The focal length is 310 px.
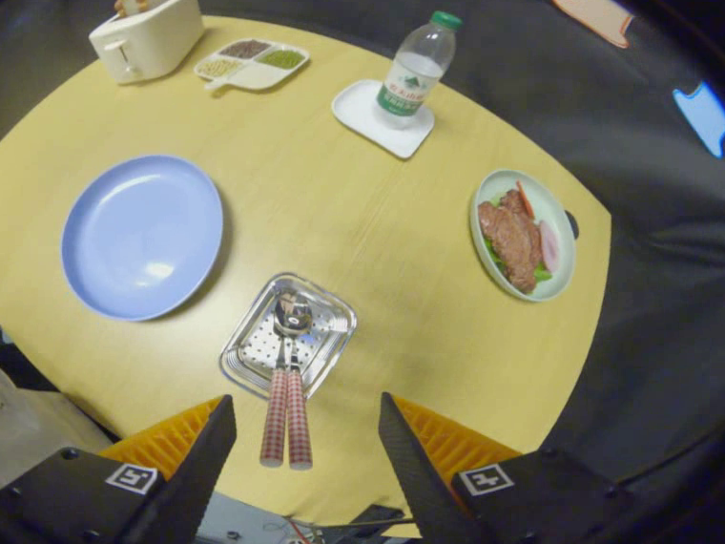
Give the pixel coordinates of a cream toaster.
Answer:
[146, 34]

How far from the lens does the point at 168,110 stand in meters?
0.333

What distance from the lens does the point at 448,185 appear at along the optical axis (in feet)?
1.328

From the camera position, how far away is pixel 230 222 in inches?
12.83

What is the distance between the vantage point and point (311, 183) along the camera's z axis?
1.179 feet

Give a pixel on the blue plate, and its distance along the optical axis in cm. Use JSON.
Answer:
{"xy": [142, 236], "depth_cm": 29.0}

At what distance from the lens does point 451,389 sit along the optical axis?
13.65 inches

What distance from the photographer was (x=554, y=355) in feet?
1.292

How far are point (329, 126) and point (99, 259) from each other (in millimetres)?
355

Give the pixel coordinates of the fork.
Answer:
[276,393]

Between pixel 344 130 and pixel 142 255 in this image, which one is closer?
pixel 142 255

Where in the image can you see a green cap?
(446, 20)

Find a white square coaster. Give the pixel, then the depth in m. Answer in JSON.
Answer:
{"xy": [361, 111], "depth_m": 0.401}

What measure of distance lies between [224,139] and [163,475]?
410mm

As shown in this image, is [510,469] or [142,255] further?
[142,255]

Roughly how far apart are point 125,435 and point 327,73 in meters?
0.663

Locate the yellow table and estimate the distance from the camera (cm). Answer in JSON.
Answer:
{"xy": [314, 202], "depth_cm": 35.5}

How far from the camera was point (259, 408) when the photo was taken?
28.9 centimetres

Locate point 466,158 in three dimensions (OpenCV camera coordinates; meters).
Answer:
(0.162, -0.193, 0.424)

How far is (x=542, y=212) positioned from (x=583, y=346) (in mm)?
260

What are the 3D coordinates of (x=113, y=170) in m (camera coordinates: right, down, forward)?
(-0.289, -0.145, 0.264)

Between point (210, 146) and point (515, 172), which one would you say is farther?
point (515, 172)

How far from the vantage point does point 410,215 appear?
0.381 m
